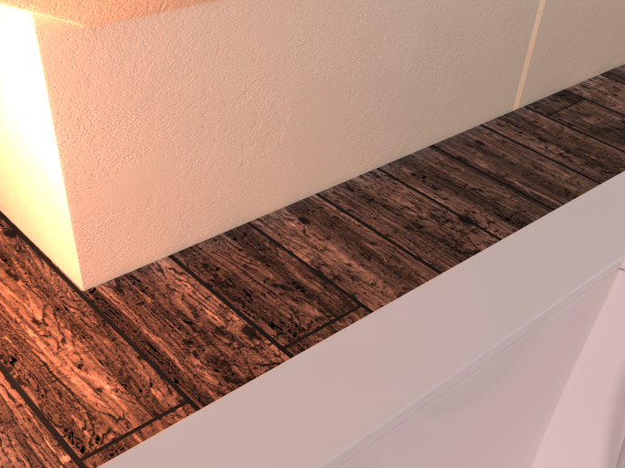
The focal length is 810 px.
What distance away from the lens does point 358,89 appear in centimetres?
190

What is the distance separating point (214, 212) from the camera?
1799 millimetres

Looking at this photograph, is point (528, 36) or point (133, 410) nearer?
point (133, 410)

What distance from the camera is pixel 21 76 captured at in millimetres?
1418

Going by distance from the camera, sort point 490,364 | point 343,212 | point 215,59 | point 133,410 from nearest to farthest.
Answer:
1. point 490,364
2. point 133,410
3. point 215,59
4. point 343,212

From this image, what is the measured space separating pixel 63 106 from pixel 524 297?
3.24 feet

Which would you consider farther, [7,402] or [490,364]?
[7,402]

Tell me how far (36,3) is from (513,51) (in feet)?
4.76

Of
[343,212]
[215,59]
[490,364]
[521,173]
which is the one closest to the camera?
[490,364]

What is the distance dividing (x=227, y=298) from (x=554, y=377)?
100cm

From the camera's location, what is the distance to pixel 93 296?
166 cm

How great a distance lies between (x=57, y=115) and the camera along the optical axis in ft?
4.60

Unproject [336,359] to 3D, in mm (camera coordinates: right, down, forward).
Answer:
(18, 93, 600)

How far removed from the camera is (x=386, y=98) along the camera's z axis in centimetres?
199

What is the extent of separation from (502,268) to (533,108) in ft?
6.19

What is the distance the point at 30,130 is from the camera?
150cm

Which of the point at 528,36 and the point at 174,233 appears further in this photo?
the point at 528,36

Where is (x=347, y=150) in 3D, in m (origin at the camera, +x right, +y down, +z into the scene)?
(0.09, -0.21, 2.00)

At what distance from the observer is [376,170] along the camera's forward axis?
6.94 ft

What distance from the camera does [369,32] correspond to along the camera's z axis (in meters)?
1.81

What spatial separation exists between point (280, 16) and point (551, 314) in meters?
1.11

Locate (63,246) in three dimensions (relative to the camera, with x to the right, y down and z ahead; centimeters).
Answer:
(-50, 3, 165)

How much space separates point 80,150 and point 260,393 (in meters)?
1.01
